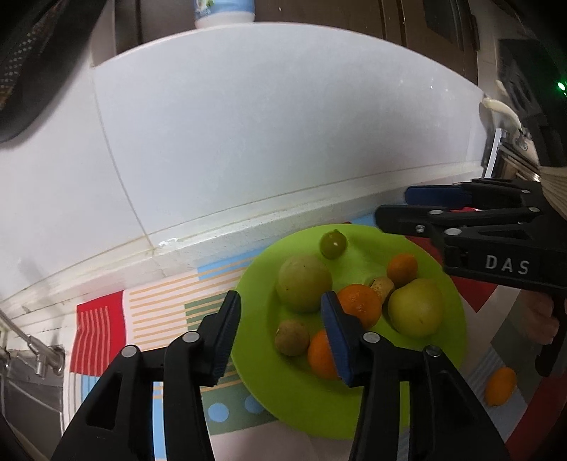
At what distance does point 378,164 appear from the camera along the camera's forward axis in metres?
0.257

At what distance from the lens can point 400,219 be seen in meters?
0.115

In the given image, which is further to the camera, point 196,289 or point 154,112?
point 196,289

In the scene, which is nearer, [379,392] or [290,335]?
[379,392]

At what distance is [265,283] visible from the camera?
0.201 metres

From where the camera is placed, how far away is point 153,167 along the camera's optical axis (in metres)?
0.166

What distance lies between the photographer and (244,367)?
0.138 meters

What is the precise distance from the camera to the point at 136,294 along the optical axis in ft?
0.664

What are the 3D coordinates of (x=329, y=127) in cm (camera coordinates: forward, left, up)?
(20.3, -5.1, 12.0)

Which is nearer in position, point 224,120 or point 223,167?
point 224,120

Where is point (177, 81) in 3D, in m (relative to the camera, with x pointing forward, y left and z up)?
(0.128, 0.085, 0.131)

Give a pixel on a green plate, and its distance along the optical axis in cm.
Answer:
(283, 407), 11.5 cm

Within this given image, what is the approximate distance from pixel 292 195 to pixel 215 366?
201 mm

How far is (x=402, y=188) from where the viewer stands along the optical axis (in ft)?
0.911

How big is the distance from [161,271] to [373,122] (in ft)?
0.983

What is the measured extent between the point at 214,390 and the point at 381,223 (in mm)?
177

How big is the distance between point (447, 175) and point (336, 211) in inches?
10.44

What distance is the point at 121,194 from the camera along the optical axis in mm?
166

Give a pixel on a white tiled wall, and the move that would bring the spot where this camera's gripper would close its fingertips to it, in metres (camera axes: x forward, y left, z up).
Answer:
(283, 141), offset (0.068, -0.003, 0.132)
